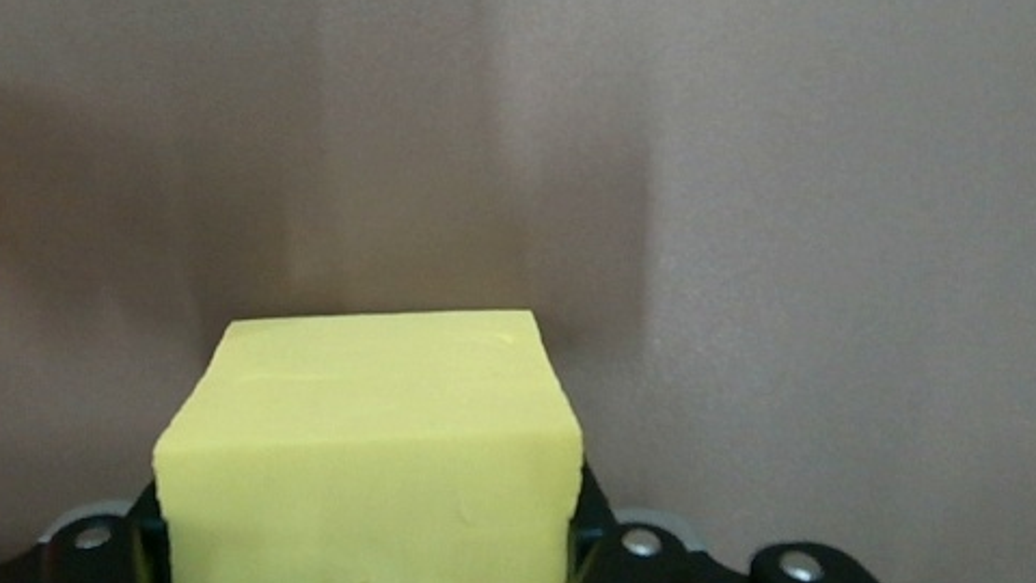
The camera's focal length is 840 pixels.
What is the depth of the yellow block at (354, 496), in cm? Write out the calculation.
Actual size ≈ 6.0 cm
Opposite edges: (160, 496), (575, 496)
Size in the image = 575 - 160 = 415 px
Distance = focal length × actual size / size in the image = 840 × 6.0 / 415 = 12.1 cm
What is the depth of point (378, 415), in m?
0.13
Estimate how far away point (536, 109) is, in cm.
16.6
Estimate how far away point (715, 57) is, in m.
0.16
